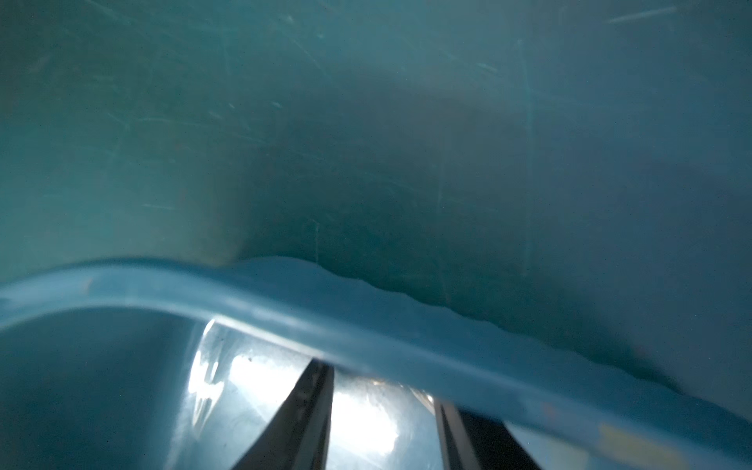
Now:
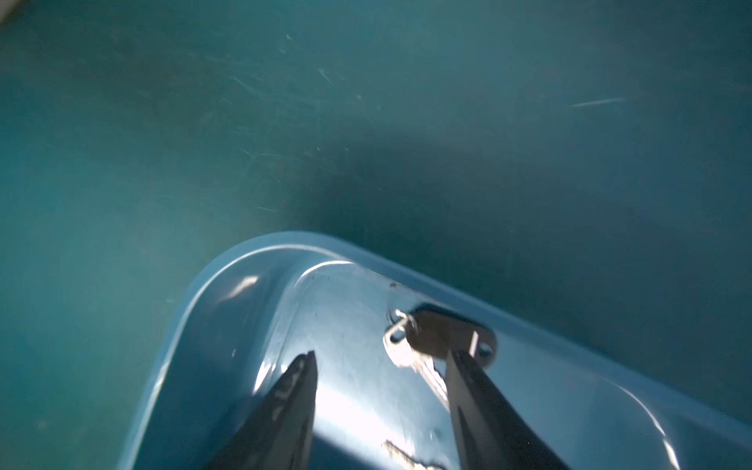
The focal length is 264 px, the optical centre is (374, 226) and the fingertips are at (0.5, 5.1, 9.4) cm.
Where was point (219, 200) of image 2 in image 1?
[75, 198]
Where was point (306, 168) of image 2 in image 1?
[215, 137]
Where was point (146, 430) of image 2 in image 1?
out of view
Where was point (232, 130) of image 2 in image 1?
[86, 83]
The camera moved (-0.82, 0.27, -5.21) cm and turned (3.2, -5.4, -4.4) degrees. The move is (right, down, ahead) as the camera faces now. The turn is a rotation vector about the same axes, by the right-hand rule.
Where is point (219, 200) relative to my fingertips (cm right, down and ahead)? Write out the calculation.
Match in image 1: (75, 198)
Lens distortion: small
Without the rotation = (75, 198) rotated by (-3.2, 5.4, 4.4) degrees = (130, 195)
Shift in x = 130 - 219 = -89 px
Pixels from centre = 130 - 374 = -244 px
Depth = (focal length × move right - pixels from centre × move ahead) / shift = (264 × (-0.82) - (-244) × (-5.21)) / (-89) = (-216.48 - 1271.24) / (-89) = -1487.72 / (-89) = 16.7 cm
Right of the camera ≈ -9.9 cm
Down from the camera ≈ -1.5 cm
Offset = (right, down, depth) - fingertips = (-9.9, -1.5, 16.7) - (0.5, 5.1, 9.4) = (-10.4, -6.6, 7.3) cm
Is that point where the fingertips would close? no
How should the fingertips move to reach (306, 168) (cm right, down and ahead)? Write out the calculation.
Match in image 1: (215, 137)
Lens distortion: small
Without the rotation = (215, 137) rotated by (-3.2, 5.4, 4.4) degrees = (256, 147)
Shift in x = 256 - 306 = -50 px
Pixels from centre = 256 - 374 = -118 px
Depth = (focal length × move right - pixels from centre × move ahead) / shift = (264 × (-0.82) - (-118) × (-5.21)) / (-50) = (-216.48 - 614.78) / (-50) = -831.26 / (-50) = 16.6 cm
Right of the camera ≈ -4.3 cm
Down from the camera ≈ -3.4 cm
Offset = (right, down, depth) - fingertips = (-4.3, -3.4, 16.6) - (0.5, 5.1, 9.4) = (-4.8, -8.5, 7.2) cm
Is that point where the fingertips would close? no
